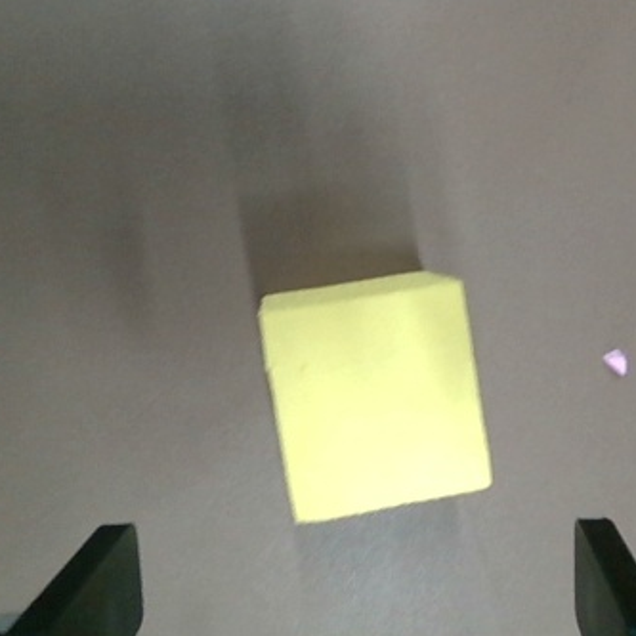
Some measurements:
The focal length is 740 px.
Before grasping the yellow block at (x=371, y=358), what lateral and vertical alignment move is needed? Answer: 0.1 cm to the right, 2.5 cm up
fingertips to the yellow block at (x=371, y=358), forward component along the gripper's axis only? Answer: About 5.7 cm
